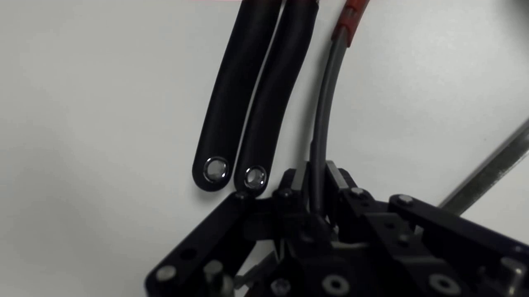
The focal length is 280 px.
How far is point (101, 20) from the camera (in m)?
0.23
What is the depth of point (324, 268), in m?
0.08
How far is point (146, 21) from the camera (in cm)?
21.7
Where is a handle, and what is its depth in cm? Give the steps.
Location: (213, 163)
Endpoints: (213, 86), (250, 97)
Apparent size = √((250 - 213)² + (97 - 86)²) = 39 px
Physical size ≈ 2.2 cm
Distance from the camera = focal length · physical size / apparent size = 280 · 2.2 / 39 = 15.8 cm
